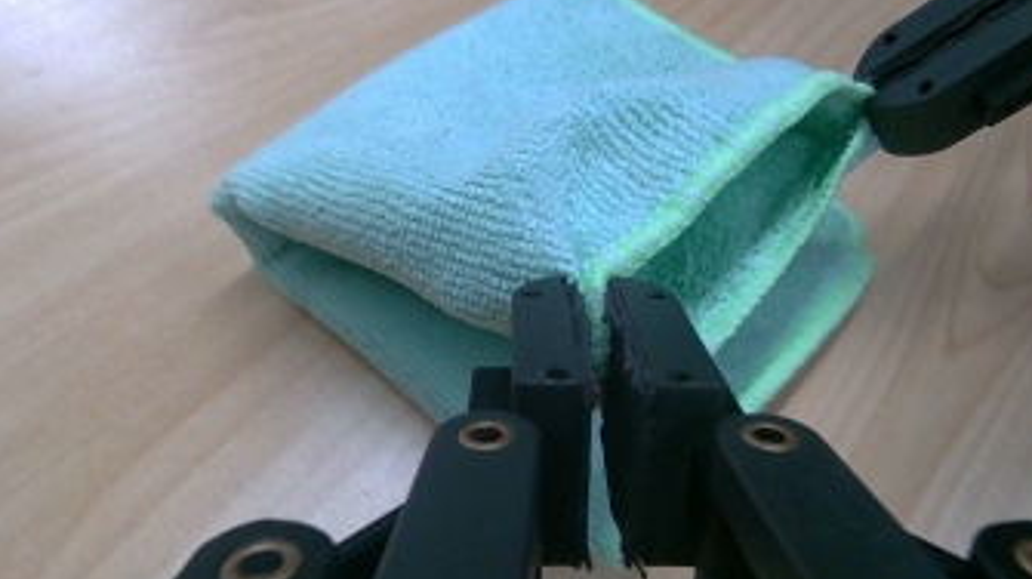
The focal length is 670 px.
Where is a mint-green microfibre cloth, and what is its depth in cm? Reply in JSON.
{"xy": [565, 143], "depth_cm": 12.5}
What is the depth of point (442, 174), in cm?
12.8
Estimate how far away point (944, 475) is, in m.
0.162
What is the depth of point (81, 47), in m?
0.204
